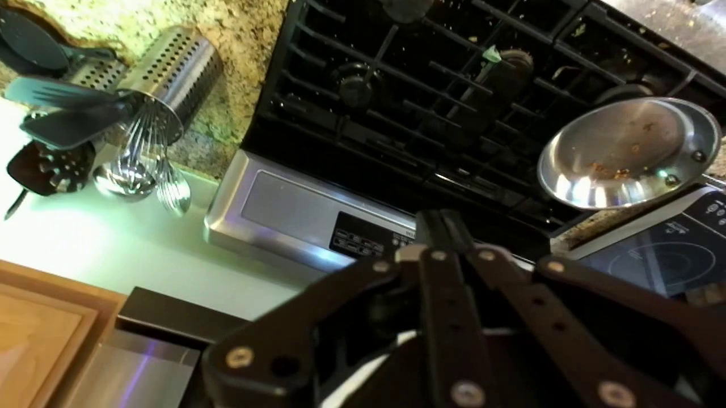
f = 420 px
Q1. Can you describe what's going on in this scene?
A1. This is a kitchen seen at a tilt, with a black gas stovetop that has crumbs and scraps on it and a shiny metal pan to one side. A perforated metal holder lies tipped over near a speckled stone surface, with a whisk and other cooking utensils around it. Dark gripper parts fill the lower part of the view.

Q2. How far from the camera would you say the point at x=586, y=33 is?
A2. 24.1 inches.

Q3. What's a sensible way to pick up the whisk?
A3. Grip its handle, not the wires.

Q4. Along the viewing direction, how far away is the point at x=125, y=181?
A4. 27.8 inches.

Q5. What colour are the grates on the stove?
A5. The stove grates are black.

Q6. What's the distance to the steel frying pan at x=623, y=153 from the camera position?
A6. 30.1 inches.

